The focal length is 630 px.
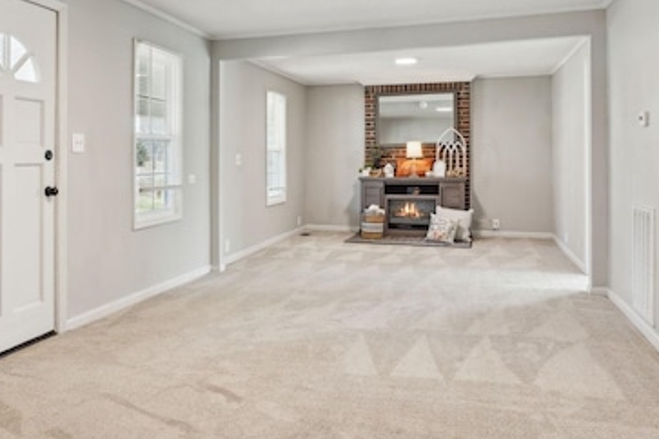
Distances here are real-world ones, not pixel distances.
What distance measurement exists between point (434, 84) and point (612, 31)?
14.6 feet

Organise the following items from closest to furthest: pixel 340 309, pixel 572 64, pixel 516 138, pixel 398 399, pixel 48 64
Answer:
pixel 398 399
pixel 48 64
pixel 340 309
pixel 572 64
pixel 516 138

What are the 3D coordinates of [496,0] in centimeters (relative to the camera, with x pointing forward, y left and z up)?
(490, -128, 170)

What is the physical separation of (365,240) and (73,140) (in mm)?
5216

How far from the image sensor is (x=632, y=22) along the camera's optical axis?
14.4 feet

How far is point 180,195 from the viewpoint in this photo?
18.3 ft

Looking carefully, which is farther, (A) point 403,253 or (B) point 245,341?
(A) point 403,253

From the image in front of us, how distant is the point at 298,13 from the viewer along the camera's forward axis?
16.9 ft

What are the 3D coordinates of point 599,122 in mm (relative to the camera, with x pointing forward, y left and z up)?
(5273, -2155, 799)

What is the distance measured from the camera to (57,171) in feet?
12.8

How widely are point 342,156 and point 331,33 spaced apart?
407 cm

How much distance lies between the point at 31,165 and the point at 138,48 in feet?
5.01

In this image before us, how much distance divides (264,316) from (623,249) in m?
2.66

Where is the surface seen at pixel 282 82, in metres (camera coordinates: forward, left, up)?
(8.58, 0.66, 1.90)

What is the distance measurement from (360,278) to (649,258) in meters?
2.57

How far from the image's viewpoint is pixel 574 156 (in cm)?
723

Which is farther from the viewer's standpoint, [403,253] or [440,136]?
[440,136]

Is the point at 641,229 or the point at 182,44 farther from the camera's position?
the point at 182,44

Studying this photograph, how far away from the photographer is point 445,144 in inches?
370

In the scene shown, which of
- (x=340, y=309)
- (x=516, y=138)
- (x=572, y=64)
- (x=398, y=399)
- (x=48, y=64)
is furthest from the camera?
(x=516, y=138)

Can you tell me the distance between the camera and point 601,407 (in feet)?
10.3

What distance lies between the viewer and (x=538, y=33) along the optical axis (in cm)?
535

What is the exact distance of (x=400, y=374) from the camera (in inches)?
138
